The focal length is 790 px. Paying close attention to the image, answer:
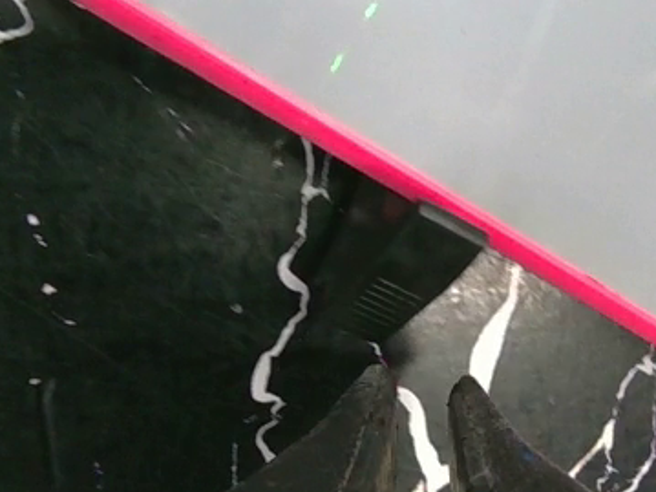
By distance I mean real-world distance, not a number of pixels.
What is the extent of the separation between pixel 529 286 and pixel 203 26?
0.082 meters

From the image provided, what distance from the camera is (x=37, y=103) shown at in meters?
0.140

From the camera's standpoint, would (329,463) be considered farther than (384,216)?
No

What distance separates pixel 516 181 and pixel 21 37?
90 mm

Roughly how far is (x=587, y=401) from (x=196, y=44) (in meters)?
0.112

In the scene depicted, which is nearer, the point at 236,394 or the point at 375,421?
the point at 375,421

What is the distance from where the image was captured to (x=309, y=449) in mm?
103

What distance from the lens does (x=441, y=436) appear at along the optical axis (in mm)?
168

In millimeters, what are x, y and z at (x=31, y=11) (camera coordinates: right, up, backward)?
(-47, 37, -136)

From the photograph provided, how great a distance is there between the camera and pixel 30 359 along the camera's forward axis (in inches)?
5.84

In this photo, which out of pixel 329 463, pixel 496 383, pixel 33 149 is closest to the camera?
pixel 329 463

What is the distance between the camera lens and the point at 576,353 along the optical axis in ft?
0.561

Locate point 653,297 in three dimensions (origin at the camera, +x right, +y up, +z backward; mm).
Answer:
(70, -11, -162)

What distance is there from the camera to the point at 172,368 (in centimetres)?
15.4

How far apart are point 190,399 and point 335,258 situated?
0.128 feet

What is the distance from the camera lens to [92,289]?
148 millimetres

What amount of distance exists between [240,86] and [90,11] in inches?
1.02

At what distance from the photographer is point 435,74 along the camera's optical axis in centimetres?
14.7

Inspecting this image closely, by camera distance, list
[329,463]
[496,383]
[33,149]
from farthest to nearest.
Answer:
1. [496,383]
2. [33,149]
3. [329,463]

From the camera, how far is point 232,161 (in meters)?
0.148

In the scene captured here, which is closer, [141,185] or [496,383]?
[141,185]

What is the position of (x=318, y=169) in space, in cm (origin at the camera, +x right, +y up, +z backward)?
(-0.1, 1.4, -15.1)

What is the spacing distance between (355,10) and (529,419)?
0.311ft
